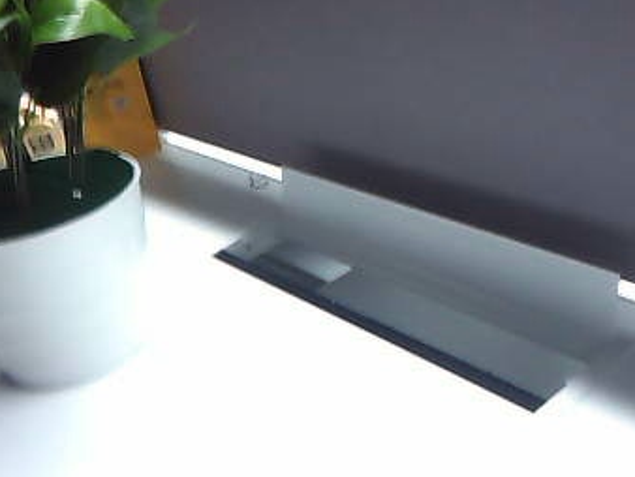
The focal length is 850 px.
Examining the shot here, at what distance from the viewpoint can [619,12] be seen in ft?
1.677

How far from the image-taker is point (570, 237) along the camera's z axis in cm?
62.7

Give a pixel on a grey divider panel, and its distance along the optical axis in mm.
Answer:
(587, 53), 542 mm

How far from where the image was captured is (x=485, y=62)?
614 millimetres

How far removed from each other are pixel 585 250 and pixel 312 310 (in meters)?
0.219

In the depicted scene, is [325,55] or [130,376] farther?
[325,55]

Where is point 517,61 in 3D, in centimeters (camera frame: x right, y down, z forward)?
(14.1, -12.5, 58.9)

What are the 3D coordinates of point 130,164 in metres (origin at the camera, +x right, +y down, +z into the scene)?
(-0.142, -0.057, 0.668)

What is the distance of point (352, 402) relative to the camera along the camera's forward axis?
580mm

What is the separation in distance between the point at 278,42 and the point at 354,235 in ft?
0.640

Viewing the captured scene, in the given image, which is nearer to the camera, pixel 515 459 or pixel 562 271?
pixel 515 459

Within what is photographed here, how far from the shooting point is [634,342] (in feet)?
1.911

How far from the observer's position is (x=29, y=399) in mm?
649

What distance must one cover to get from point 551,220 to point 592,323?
0.085 m

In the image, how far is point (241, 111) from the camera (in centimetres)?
90.6

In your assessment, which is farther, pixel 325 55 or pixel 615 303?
pixel 325 55

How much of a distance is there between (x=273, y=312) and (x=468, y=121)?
21.9 centimetres

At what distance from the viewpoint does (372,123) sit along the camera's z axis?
74.6cm
